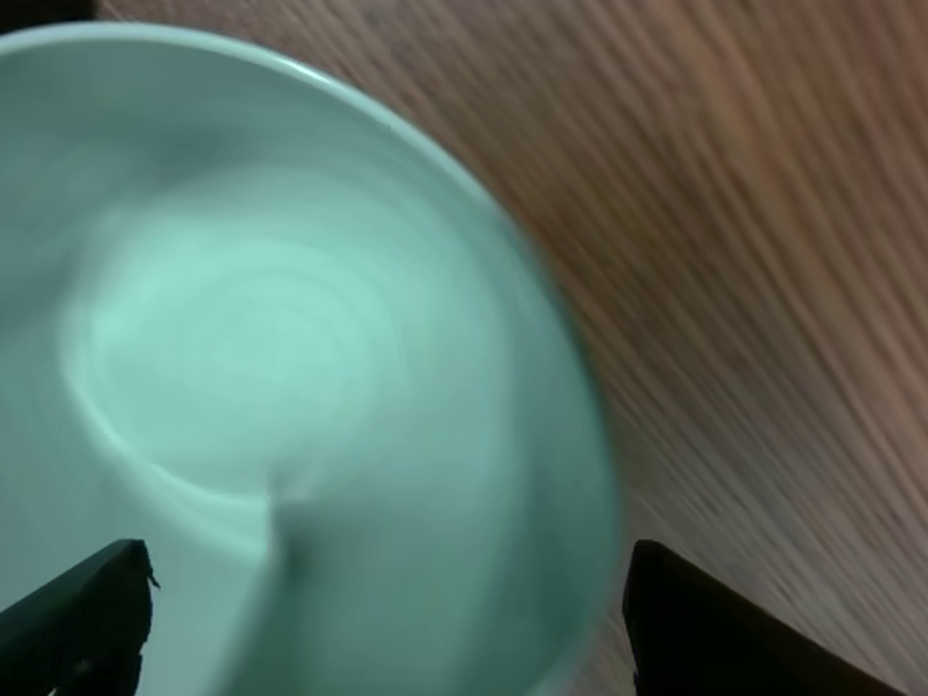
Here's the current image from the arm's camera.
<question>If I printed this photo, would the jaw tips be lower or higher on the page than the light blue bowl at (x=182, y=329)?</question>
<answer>lower</answer>
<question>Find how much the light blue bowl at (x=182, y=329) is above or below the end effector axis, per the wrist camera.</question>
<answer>up by 18 mm</answer>
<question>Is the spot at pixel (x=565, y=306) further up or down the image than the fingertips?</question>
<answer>up</answer>
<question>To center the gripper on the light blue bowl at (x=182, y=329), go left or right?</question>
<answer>left</answer>
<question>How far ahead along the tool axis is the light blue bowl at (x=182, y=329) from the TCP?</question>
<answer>approx. 49 mm</answer>
